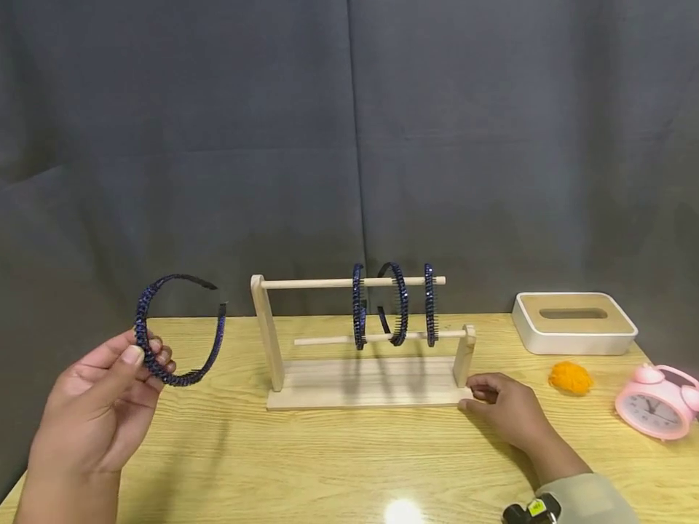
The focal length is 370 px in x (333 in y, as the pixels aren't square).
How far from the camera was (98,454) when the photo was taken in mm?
304

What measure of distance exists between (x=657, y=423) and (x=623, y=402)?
4.8 cm

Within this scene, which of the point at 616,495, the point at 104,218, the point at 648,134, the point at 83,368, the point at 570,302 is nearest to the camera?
the point at 83,368

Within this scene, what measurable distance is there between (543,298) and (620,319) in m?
0.128

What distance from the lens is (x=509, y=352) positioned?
66.7 centimetres

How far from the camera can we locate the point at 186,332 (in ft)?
2.408

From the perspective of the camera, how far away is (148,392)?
364 mm

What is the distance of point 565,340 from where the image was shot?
2.053 ft

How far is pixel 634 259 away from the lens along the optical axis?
0.624m

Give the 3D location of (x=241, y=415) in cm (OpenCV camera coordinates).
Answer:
(-17.3, 27.3, 59.1)

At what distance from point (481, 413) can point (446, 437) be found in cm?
6.6

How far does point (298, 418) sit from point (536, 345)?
17.00 inches

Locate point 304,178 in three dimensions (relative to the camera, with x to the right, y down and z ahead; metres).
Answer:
(-0.070, -0.146, 0.579)

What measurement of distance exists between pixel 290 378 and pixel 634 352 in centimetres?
61.9

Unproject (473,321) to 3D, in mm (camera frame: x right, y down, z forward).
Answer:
(252, 133, 734)

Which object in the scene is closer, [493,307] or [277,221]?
[277,221]

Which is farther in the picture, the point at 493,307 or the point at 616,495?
the point at 493,307

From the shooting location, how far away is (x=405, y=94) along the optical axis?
49.0 cm

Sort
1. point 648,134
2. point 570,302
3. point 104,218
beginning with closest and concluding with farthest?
point 648,134, point 104,218, point 570,302

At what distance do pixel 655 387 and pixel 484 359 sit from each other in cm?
23.9

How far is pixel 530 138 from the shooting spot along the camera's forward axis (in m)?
0.526

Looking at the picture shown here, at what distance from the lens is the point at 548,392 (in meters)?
0.592

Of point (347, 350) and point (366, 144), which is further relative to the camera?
point (347, 350)
